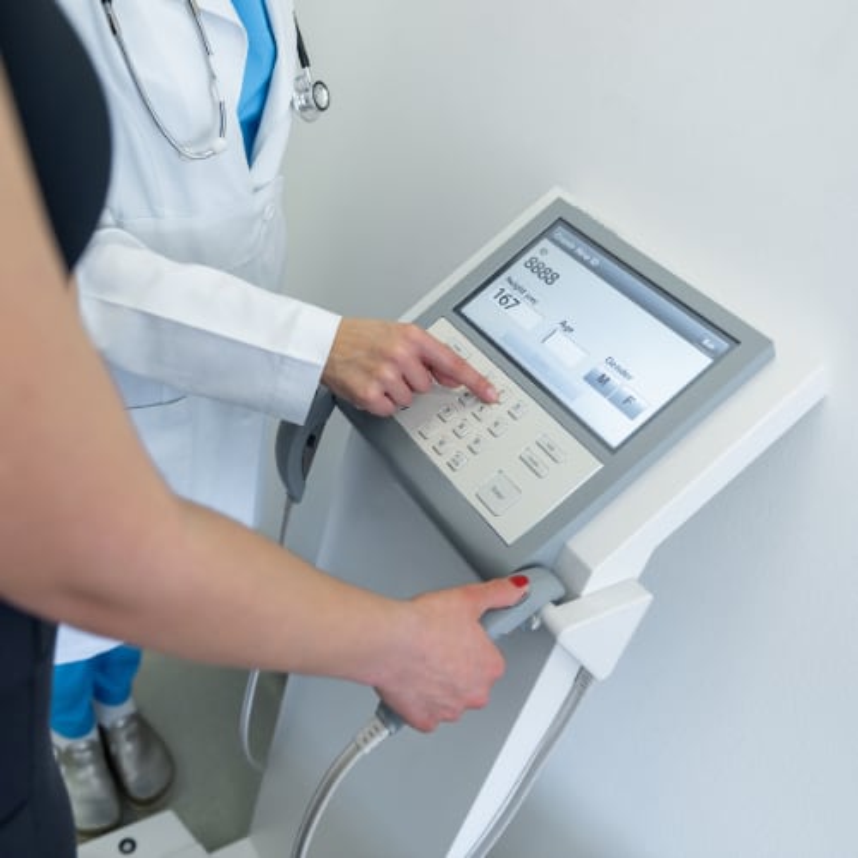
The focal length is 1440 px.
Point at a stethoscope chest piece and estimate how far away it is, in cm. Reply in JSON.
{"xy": [309, 96], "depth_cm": 160.7}
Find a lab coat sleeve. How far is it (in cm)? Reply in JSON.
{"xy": [203, 328], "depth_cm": 142.4}
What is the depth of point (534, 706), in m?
1.374
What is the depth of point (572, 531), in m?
1.298
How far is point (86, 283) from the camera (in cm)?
143.7
